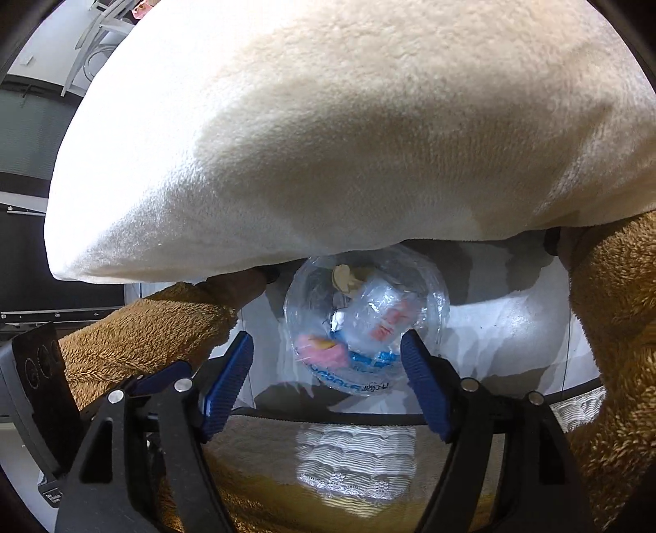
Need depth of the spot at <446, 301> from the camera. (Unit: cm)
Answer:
30.9
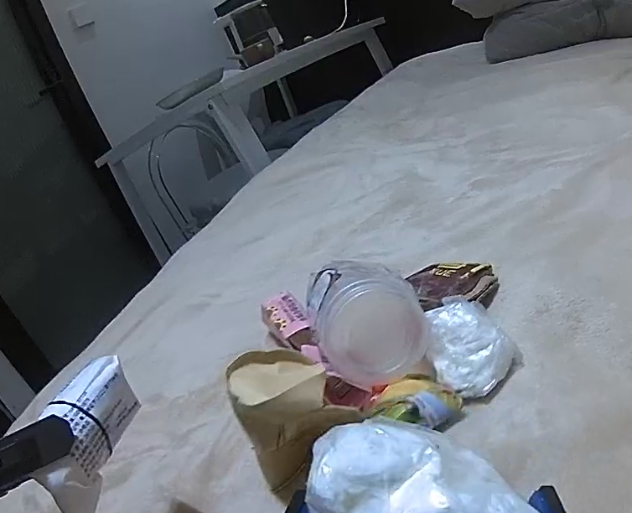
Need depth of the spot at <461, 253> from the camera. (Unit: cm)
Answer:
40.7
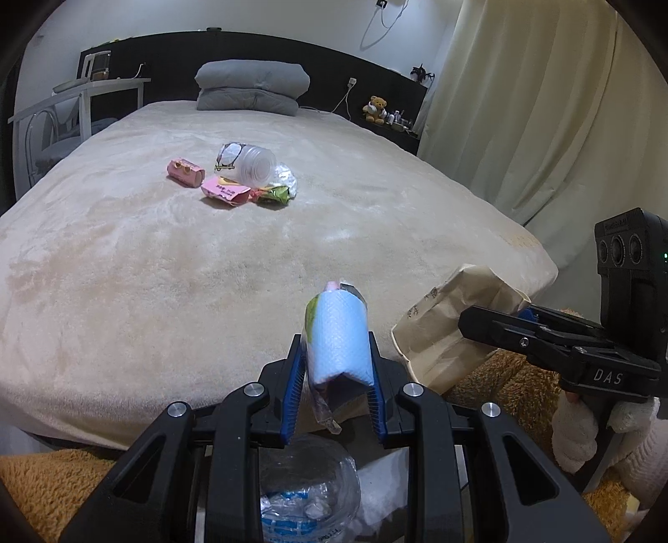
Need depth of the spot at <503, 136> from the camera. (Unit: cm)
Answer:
120.3
